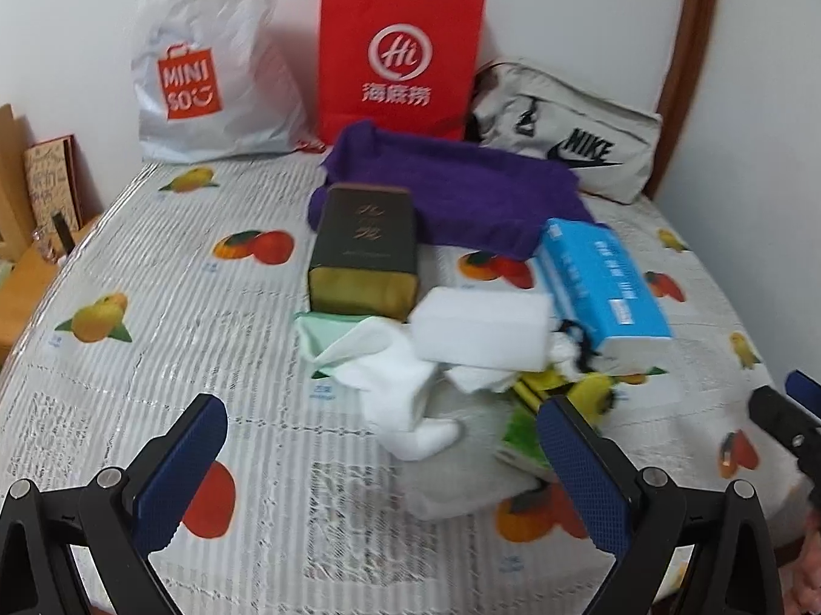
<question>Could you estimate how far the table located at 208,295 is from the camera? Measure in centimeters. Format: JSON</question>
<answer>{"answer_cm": 30.4}</answer>
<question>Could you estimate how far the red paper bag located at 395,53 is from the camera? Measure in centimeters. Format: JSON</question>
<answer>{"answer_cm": 44.3}</answer>
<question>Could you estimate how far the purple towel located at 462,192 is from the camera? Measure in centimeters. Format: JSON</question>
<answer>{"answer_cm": 46.8}</answer>
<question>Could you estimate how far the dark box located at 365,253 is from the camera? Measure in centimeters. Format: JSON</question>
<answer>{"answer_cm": 26.7}</answer>
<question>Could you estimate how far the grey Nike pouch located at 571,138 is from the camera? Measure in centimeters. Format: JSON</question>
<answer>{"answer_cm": 48.8}</answer>
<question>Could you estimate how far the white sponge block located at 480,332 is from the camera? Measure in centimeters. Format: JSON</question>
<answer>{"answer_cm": 20.1}</answer>
